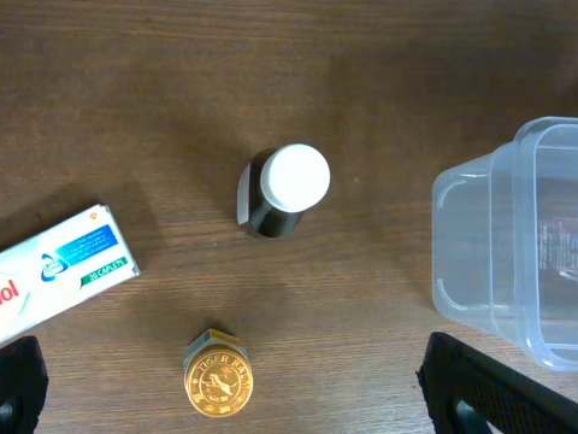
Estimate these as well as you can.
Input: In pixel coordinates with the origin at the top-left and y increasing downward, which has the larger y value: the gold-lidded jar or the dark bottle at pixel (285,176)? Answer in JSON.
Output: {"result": "the gold-lidded jar"}
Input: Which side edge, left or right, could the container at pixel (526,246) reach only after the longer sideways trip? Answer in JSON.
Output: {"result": "left"}
